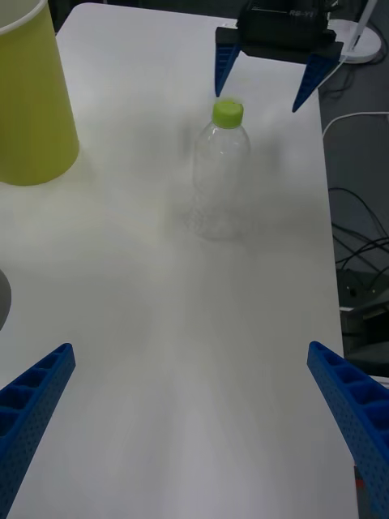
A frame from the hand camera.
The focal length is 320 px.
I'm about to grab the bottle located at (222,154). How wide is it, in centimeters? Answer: Around 5.8 cm
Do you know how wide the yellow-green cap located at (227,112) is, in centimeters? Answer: Around 2.8 cm
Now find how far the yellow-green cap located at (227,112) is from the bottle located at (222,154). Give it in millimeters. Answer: Around 41 mm
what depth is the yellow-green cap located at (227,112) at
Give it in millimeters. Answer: Around 296 mm
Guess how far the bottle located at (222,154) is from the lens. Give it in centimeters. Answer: Around 32.4 cm
